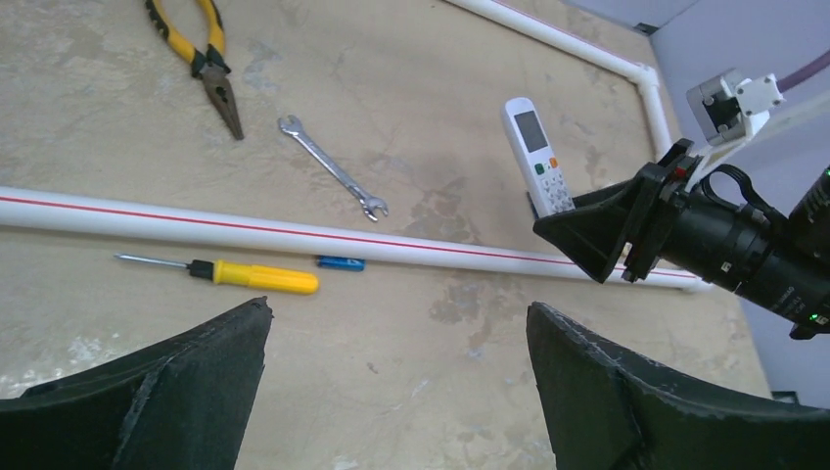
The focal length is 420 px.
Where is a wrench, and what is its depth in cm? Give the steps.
Pixel: (373, 203)
Endpoints: (286, 119), (376, 209)
Span in pixels = √((376 - 286)² + (209 - 119)²) = 127 px
Actual span ≈ 12.1 cm
Distance = focal length × actual span / span in pixels = 420 × 12.1 / 127 = 40.0 cm
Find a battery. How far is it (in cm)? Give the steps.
Pixel: (327, 261)
Endpoints: (316, 261), (364, 265)
Span in pixels = √((364 - 316)² + (265 - 261)²) = 48 px
Actual span ≈ 4.3 cm
Distance = focal length × actual span / span in pixels = 420 × 4.3 / 48 = 37.6 cm
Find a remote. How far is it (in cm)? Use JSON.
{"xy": [531, 147], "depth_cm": 37.4}
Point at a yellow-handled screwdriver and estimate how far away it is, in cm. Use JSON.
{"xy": [254, 276], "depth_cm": 33.1}
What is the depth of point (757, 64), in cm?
73.5
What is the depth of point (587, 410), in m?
0.095
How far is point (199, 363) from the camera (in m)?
0.097
